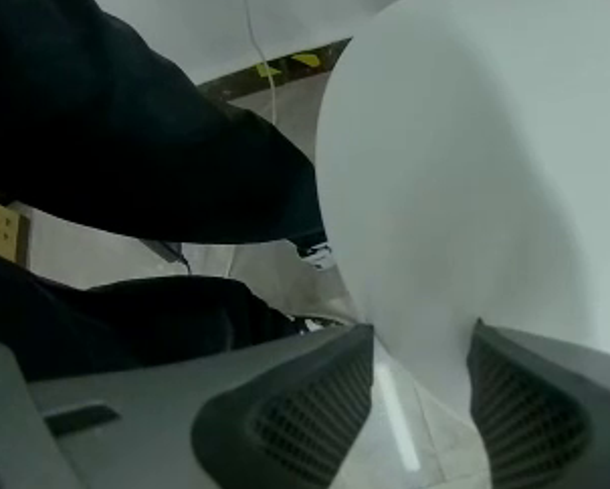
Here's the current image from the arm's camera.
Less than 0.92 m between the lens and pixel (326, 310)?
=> yes
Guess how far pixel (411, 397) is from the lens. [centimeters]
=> around 53.6 cm
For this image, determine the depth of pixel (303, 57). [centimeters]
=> around 72.5 cm
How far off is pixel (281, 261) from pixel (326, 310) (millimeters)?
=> around 139 mm
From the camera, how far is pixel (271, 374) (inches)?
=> around 3.3 in
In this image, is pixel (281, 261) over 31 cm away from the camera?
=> yes
